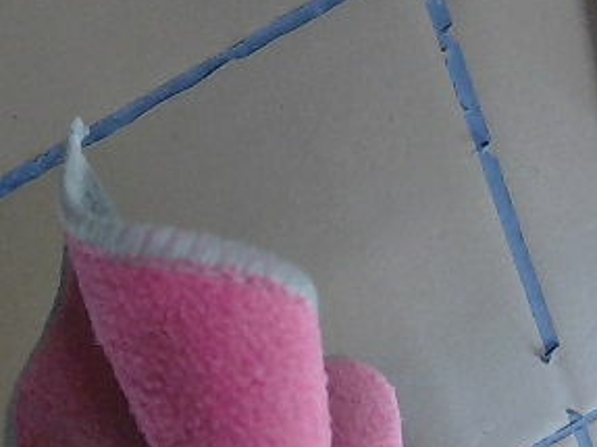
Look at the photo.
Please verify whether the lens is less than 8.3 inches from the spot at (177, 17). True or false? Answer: false
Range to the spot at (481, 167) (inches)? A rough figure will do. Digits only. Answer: 22
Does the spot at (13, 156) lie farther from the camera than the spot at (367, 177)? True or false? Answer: false
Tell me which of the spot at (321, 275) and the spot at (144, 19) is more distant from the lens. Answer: spot at (321, 275)
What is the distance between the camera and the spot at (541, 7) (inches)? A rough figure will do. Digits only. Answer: 20
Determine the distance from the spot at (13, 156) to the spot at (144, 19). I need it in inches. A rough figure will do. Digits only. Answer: 3
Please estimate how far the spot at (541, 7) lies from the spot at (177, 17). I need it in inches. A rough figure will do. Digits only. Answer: 8
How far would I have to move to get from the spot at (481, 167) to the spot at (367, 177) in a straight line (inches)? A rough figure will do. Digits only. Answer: 3
